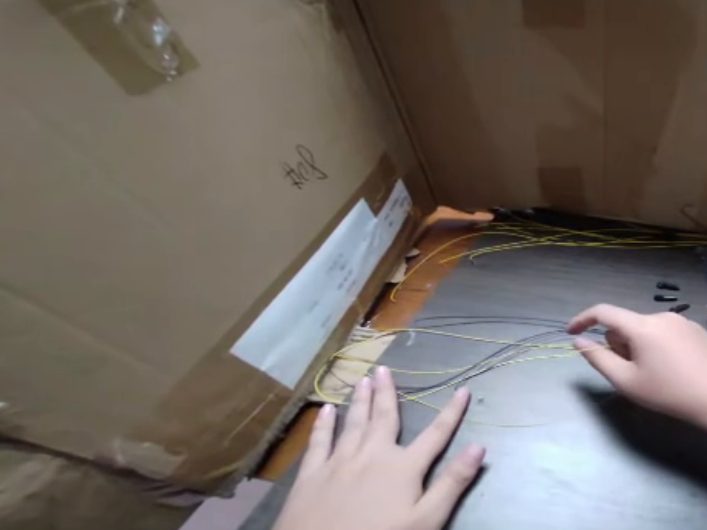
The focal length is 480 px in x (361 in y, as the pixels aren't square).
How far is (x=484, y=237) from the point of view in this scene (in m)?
0.591

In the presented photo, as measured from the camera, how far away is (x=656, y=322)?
27.8 centimetres

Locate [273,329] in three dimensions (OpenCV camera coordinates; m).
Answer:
(-0.052, 0.063, 0.430)

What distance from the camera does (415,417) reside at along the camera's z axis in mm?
406

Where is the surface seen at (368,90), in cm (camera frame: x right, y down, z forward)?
(1.4, -21.7, 50.4)

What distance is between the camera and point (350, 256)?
500mm

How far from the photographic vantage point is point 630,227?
535 millimetres

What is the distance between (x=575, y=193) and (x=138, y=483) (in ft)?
1.626

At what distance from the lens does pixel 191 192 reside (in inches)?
14.04

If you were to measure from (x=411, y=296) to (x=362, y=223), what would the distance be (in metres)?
0.125

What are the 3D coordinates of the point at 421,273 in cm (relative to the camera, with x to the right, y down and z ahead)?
(7.1, 1.3, 58.9)

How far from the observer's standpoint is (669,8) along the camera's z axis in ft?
1.034

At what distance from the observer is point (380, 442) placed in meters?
0.384

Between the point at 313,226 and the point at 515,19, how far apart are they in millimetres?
286

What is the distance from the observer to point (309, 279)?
1.495 feet
